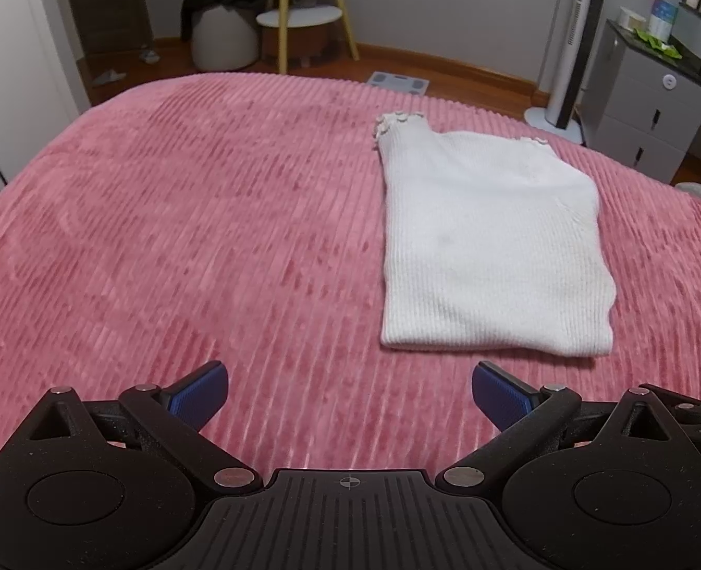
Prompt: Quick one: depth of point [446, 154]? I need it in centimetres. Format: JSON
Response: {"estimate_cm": 39.0}

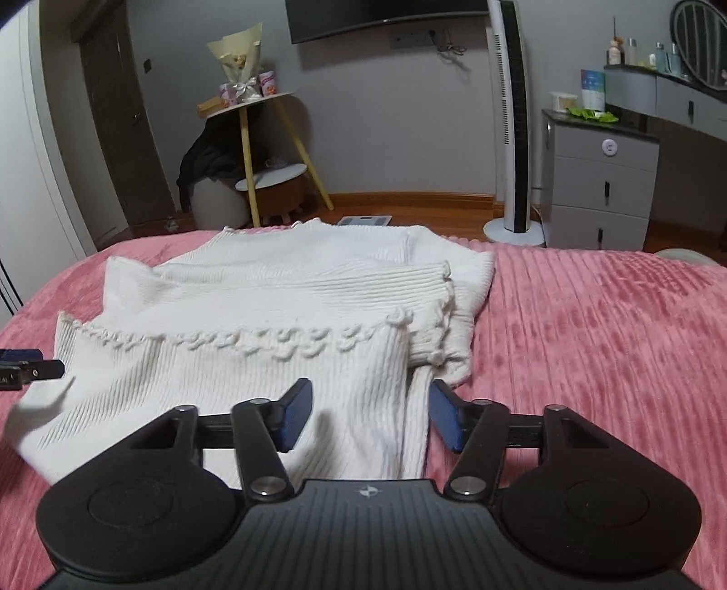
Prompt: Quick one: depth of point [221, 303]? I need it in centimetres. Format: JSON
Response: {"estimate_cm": 26.8}

